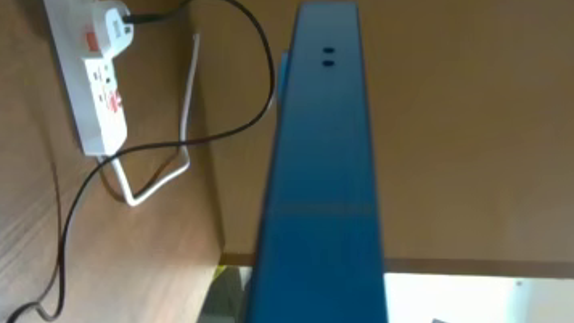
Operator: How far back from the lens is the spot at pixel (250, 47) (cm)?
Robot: Approx. 89.2 cm.
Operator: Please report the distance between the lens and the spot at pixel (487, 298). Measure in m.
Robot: Approx. 2.777 m.
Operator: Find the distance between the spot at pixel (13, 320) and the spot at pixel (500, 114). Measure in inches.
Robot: Approx. 29.6 in.
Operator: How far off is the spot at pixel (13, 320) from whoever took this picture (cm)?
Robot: Approx. 43.3 cm.
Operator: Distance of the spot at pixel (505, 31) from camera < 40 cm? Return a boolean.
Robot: False
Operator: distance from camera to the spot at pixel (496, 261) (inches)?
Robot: Approx. 38.5 in.
